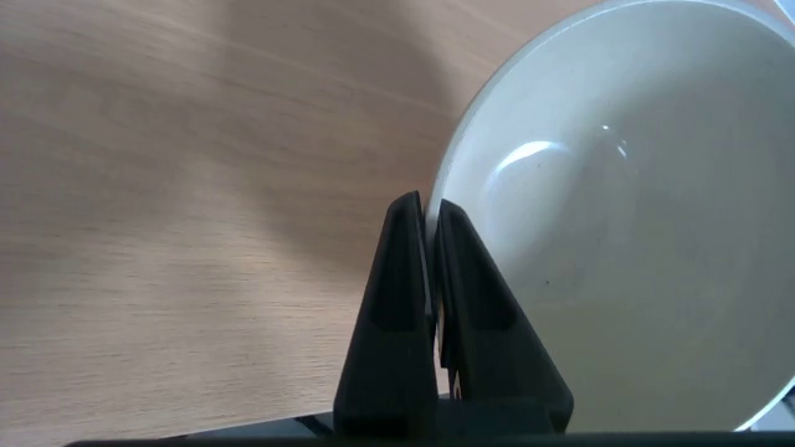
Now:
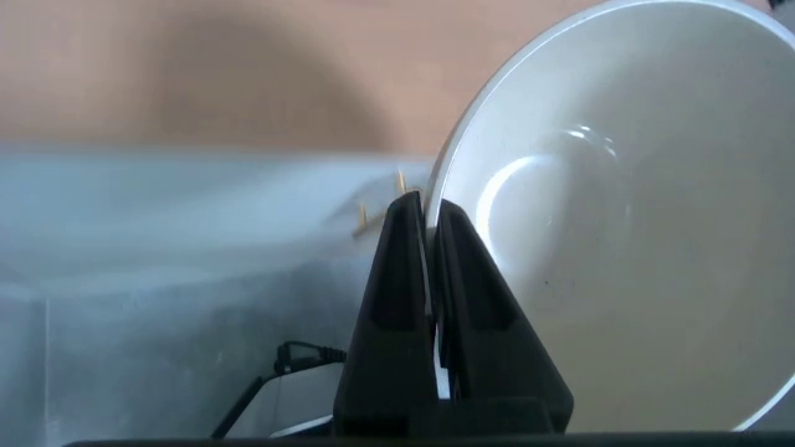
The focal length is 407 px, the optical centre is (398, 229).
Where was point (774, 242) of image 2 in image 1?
out of view
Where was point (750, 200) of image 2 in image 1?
out of view
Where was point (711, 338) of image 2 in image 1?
out of view
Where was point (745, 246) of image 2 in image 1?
out of view
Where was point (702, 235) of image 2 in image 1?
out of view
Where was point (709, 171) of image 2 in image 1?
out of view
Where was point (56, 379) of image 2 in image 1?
out of view
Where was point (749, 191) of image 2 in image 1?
out of view
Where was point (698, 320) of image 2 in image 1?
out of view
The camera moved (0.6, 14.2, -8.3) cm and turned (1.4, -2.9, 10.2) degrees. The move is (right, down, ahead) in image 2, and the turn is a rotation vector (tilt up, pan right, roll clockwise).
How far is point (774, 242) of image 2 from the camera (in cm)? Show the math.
Same point in image 1: out of view, so can't triangulate
Estimated depth ≈ 17.0 cm
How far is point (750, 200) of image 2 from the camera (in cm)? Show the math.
Same point in image 1: out of view, so can't triangulate
Estimated depth ≈ 17.3 cm
